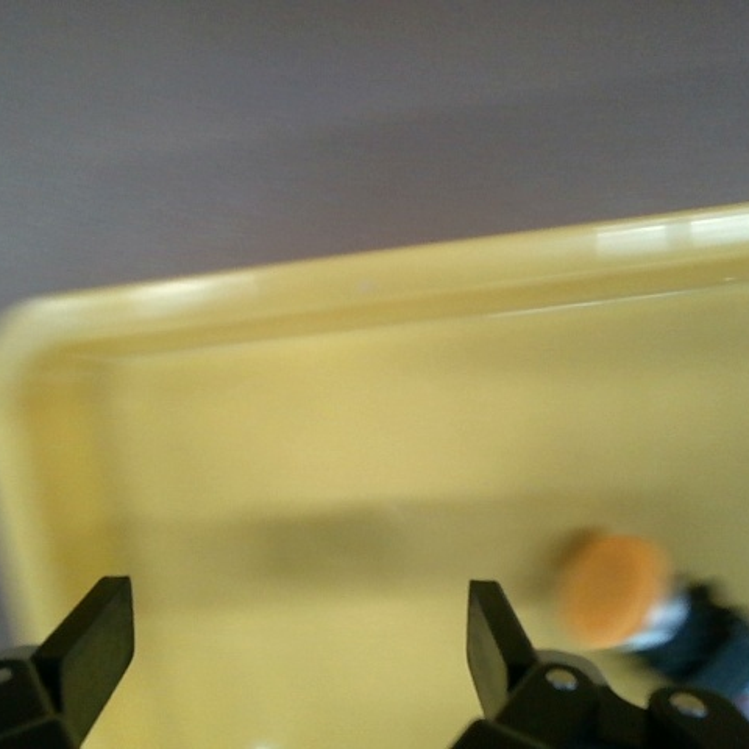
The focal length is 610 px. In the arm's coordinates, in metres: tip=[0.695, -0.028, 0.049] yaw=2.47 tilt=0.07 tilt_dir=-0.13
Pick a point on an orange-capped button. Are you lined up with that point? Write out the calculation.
Orange-capped button: at (663, 617)
Going straight down, the gripper lands at: (323, 521)
Gap right in the picture ≈ 0.107 m
Gap up in the picture ≈ -0.019 m
Picture right, in the arm's axes = (cos(yaw), sin(yaw)) = (cos(2.47), sin(2.47)) = (-0.783, 0.622)
Picture up, in the arm's axes = (-sin(yaw), cos(yaw)) = (-0.622, -0.783)
Move = gap right * picture right + gap up * picture up = 0.107 * (-0.783, 0.622) + (-0.019) * (-0.622, -0.783) = (-0.072, 0.081) m
Target = tip + move = (0.695, -0.028) + (-0.072, 0.081) = (0.623, 0.053) m
Length of the move = sqrt((-0.072)^2 + 0.081^2) = 0.108 m
Lined up (within 0.02 m)? 0.108 >= 0.02, so no
